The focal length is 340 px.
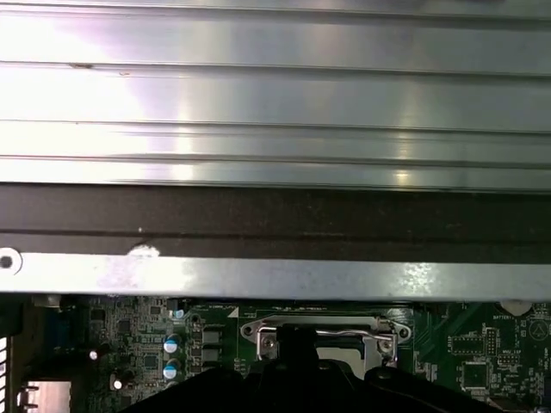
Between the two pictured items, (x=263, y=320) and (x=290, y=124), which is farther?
(x=290, y=124)

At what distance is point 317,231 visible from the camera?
0.06m

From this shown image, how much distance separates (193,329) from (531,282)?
0.18 metres

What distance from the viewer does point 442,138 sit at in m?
0.22

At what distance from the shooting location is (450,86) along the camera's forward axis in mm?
222

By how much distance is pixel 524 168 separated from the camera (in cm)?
21.8

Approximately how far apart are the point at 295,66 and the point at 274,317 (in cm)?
16.2

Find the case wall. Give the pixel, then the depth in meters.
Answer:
(276, 276), 0.057 meters

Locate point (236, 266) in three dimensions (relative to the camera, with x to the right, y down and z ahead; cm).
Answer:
(-0.7, 0.9, 5.7)

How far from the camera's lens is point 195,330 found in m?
0.20

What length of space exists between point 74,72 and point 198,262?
0.23 metres

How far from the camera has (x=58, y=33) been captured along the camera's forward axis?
0.22 meters

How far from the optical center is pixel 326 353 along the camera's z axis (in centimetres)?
19.6

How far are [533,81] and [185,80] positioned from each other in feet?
0.75

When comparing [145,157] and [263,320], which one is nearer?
[263,320]

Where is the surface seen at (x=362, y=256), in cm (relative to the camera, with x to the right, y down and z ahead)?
(1.5, 0.8, 5.7)

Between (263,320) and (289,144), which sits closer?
(263,320)

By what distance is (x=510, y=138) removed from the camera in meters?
0.22
